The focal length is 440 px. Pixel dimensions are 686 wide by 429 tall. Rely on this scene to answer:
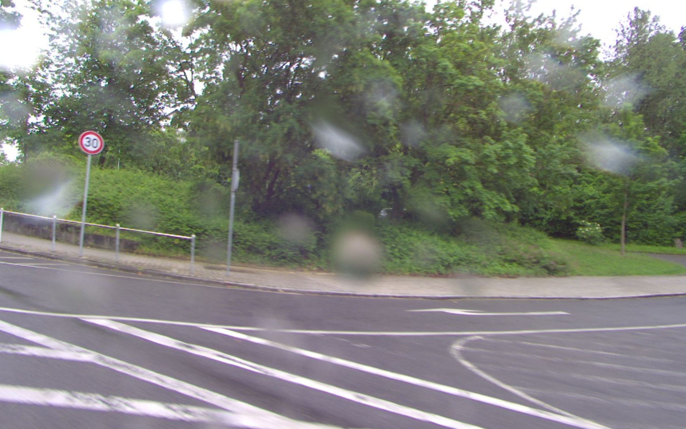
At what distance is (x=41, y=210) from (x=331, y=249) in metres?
10.8

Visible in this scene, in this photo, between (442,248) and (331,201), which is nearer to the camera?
(331,201)

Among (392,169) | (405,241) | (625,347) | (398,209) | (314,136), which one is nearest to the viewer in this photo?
(625,347)

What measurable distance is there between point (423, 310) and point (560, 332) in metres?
2.78

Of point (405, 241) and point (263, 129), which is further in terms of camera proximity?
point (405, 241)

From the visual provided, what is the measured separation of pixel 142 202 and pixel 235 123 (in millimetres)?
4330

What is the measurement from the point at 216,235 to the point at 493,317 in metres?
9.12

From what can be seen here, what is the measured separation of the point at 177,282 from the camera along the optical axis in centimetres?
1034

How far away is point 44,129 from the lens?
19.0m

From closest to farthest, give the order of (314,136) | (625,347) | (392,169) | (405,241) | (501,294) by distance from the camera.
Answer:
(625,347) < (501,294) < (314,136) < (405,241) < (392,169)

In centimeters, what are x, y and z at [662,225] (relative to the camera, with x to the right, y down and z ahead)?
(2817, 104, 4109)

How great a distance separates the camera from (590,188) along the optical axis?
45459mm

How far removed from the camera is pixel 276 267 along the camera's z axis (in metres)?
15.4

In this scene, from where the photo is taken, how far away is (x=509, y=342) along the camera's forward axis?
25.8 feet

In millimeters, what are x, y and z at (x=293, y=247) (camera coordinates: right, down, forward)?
(-1802, 1158, 15745)

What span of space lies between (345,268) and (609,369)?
10782mm

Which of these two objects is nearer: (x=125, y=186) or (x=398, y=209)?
(x=125, y=186)

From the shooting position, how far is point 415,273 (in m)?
18.3

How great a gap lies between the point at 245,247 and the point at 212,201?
259cm

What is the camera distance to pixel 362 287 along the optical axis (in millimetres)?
12722

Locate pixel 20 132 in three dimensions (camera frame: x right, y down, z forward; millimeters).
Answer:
(-14542, -3583, 19231)

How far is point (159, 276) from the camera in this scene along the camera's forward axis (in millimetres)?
10661

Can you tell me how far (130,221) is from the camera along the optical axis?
1471cm
